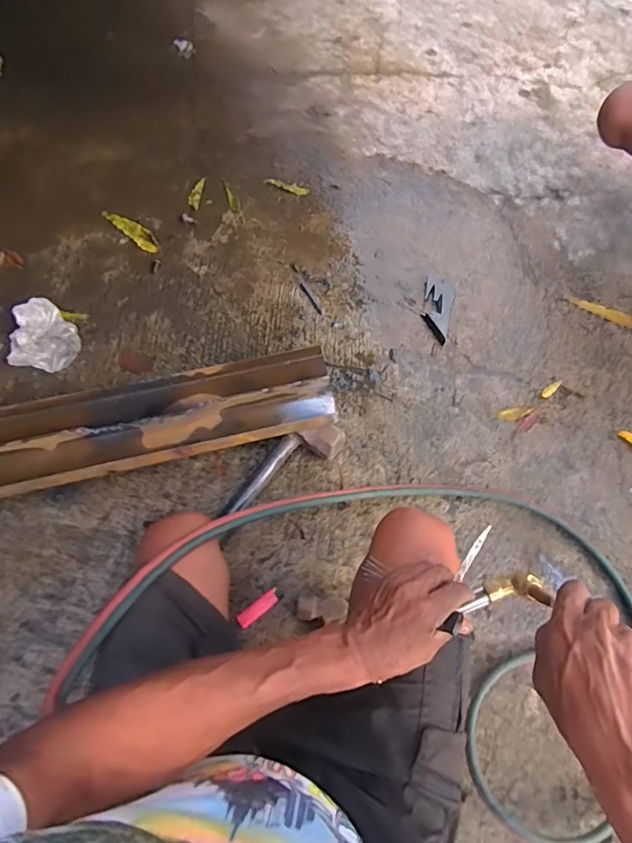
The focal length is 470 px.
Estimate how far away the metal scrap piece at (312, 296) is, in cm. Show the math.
Endpoints: (300, 280), (322, 315)
Physical size ~ 9.8 cm
Size in pixels = sqrt((322 - 300)**2 + (315 - 280)**2) = 41 px
Distance from the camera = focal length * physical size / size in pixels = 470 * 9.8 / 41 = 112.3 cm
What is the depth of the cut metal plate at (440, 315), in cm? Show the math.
Endpoints: (448, 281), (438, 343)
Physical size ~ 14.8 cm
Size in pixels = sqrt((448 - 438)**2 + (343 - 281)**2) = 63 px
Distance from the camera = focal length * physical size / size in pixels = 470 * 14.8 / 63 = 110.4 cm
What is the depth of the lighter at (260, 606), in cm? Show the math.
Endpoints: (237, 625), (278, 592)
Physical size ~ 8.6 cm
Size in pixels = sqrt((278 - 237)**2 + (625 - 592)**2) = 53 px
Distance from the camera = focal length * physical size / size in pixels = 470 * 8.6 / 53 = 76.3 cm
